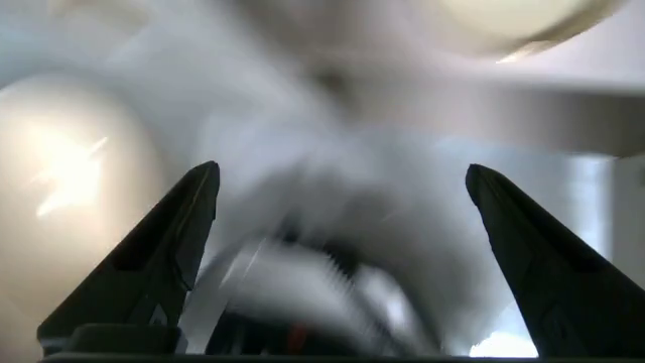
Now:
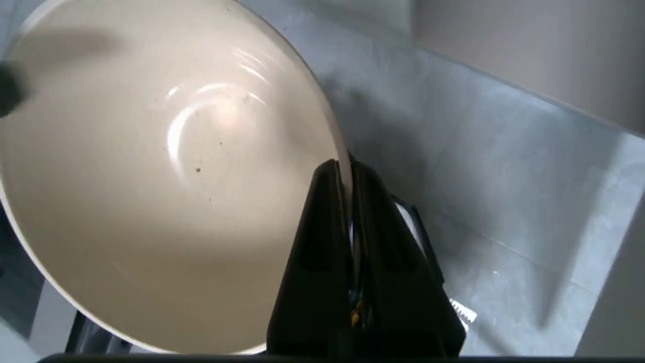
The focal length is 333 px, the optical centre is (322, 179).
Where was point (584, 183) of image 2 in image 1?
[560, 206]
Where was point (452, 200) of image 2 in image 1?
[443, 251]
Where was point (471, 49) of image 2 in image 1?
[413, 116]
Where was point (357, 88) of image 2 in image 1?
[328, 168]
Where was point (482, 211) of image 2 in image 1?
[475, 255]
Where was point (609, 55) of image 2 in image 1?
[531, 95]
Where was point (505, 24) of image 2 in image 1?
[435, 89]
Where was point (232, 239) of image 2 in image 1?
out of view
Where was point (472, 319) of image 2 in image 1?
out of view
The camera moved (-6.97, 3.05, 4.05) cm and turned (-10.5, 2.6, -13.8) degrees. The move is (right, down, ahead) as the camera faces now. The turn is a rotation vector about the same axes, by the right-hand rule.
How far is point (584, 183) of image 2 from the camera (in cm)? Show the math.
Same point in image 1: (560, 206)
Lens distortion: small
Without the rotation = (560, 206) rotated by (10.5, -2.6, 13.8) degrees = (530, 198)
Parallax in x = 530 - 584 = -54 px
Pixels from centre = 530 - 322 = 208 px
Depth = (focal length * move right - pixels from centre * move ahead) / parallax = (333 * (-6.97) - 208 * 4.05) / (-54) = (-2321.01 - 842.4) / (-54) = -3163.41 / (-54) = 58.6 cm
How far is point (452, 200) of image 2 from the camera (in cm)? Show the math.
Same point in image 1: (443, 251)
Lens distortion: small
Without the rotation = (443, 251) rotated by (10.5, -2.6, 13.8) degrees = (411, 213)
Parallax in x = 411 - 452 = -41 px
Pixels from centre = 411 - 322 = 89 px
Depth = (focal length * move right - pixels from centre * move ahead) / parallax = (333 * (-6.97) - 89 * 4.05) / (-41) = (-2321.01 - 360.45) / (-41) = -2681.46 / (-41) = 65.4 cm
